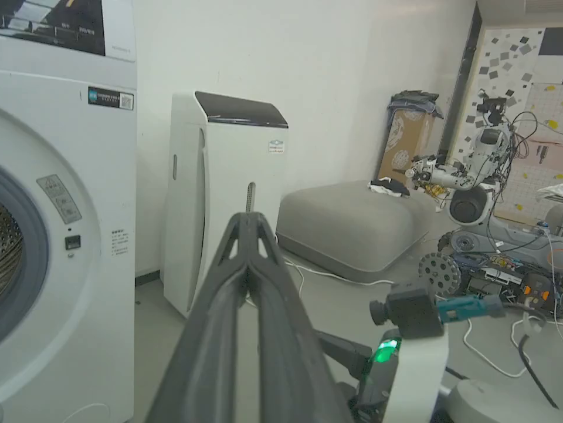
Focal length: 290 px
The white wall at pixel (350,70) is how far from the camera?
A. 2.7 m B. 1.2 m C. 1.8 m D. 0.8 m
C. 1.8 m
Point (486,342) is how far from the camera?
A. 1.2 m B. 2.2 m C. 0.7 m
A. 1.2 m
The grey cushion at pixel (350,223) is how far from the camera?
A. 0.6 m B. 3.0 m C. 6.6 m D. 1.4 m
D. 1.4 m
